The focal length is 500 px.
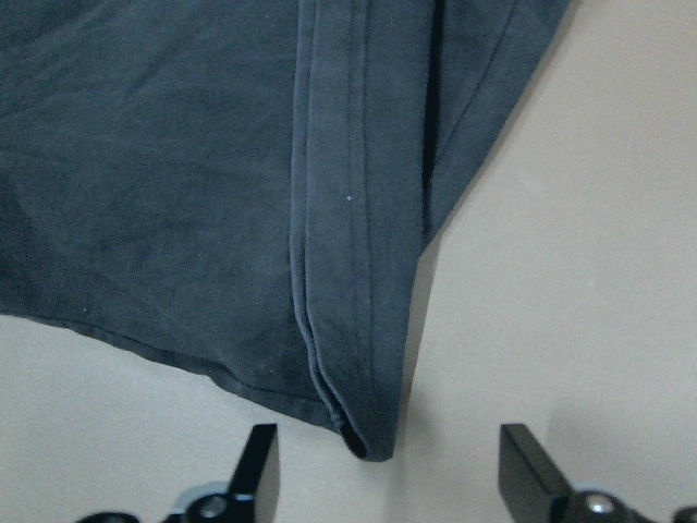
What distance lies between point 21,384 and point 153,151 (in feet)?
0.39

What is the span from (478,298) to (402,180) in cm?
5.3

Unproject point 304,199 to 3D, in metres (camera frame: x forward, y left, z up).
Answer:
(0.197, 0.018, 0.023)

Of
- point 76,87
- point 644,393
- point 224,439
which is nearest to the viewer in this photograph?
point 644,393

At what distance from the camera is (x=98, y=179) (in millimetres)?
216

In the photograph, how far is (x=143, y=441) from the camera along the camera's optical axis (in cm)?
20.6

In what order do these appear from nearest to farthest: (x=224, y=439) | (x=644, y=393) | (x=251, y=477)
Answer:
(x=251, y=477) → (x=644, y=393) → (x=224, y=439)

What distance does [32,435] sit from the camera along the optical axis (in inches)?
8.43

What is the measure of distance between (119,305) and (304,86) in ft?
0.39

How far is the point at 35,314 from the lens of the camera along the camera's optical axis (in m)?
0.22

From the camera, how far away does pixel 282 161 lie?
0.669 ft

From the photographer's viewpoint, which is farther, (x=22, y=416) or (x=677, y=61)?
(x=22, y=416)

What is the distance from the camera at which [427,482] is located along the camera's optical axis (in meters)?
0.18

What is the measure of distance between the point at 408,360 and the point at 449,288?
31mm

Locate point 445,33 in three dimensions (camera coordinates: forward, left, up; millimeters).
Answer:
(202, -38, 91)

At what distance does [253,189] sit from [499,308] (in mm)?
107

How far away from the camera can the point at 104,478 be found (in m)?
0.20

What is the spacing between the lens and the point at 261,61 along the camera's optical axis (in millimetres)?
216

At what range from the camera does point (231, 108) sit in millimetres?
213

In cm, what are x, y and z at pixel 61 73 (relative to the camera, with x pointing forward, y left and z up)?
(23.6, 13.5, 8.7)

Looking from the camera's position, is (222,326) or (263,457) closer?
(263,457)
